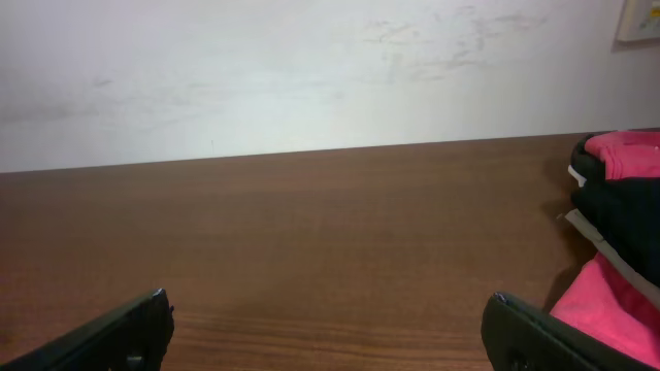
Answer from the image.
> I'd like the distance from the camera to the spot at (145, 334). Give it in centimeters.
8.2 cm.
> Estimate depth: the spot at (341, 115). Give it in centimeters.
60.8 cm.
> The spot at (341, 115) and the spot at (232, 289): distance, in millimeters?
369 mm.
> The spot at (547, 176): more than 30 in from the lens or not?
Nope.
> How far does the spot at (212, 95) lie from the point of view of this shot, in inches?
24.5 in.
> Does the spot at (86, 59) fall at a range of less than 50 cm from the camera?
Nope.
